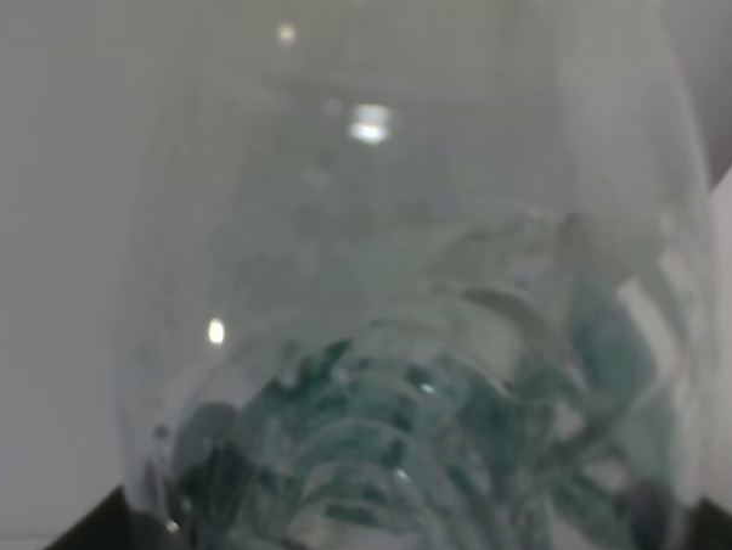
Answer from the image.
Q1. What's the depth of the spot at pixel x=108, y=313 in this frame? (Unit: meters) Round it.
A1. 0.25 m

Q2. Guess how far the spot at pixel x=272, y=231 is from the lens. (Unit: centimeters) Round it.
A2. 26 cm

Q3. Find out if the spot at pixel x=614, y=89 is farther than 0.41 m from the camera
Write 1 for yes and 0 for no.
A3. 0

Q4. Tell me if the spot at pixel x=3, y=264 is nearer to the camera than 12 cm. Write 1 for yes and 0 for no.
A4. 0

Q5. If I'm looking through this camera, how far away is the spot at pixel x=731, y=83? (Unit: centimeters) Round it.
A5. 21 cm

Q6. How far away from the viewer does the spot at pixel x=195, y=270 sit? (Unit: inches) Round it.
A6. 10 in

